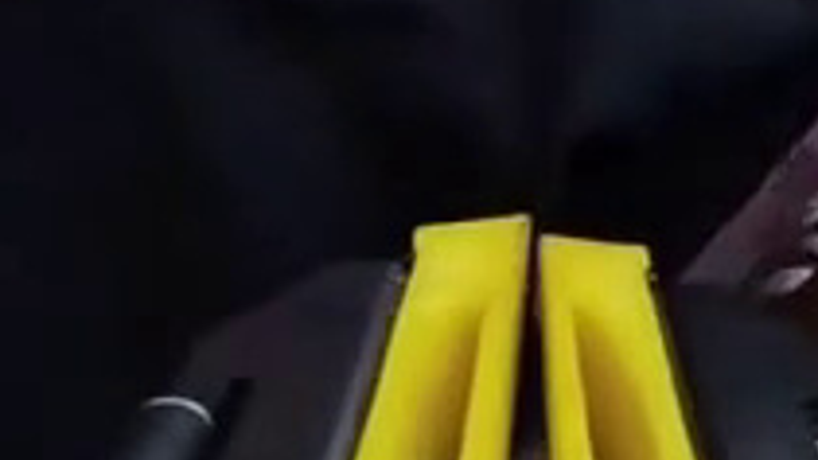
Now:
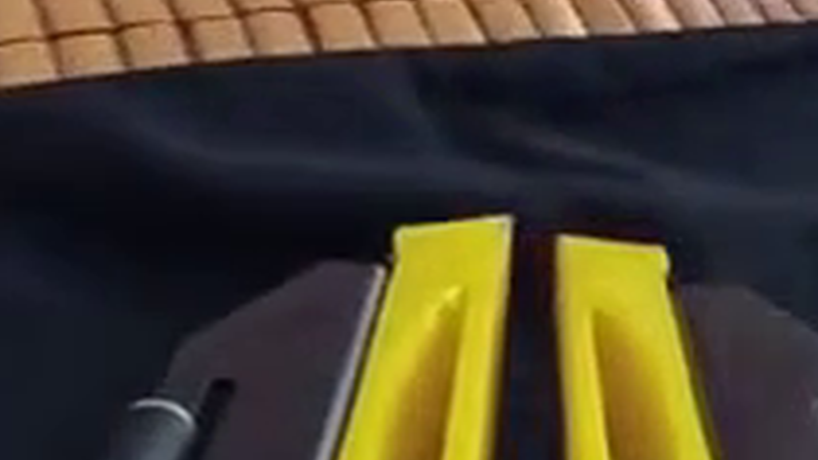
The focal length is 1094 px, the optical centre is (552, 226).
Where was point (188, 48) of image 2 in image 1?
out of view
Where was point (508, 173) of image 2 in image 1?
out of view
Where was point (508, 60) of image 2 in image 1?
out of view
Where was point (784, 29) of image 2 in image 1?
out of view
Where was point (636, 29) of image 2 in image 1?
out of view
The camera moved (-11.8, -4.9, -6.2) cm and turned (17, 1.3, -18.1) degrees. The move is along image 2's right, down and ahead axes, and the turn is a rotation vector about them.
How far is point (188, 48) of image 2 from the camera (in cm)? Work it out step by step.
Same point in image 1: out of view, so can't triangulate
Depth by eye ~ 39.8 cm
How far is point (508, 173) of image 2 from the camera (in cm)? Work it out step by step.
Same point in image 1: out of view, so can't triangulate
Depth by eye ~ 39.2 cm
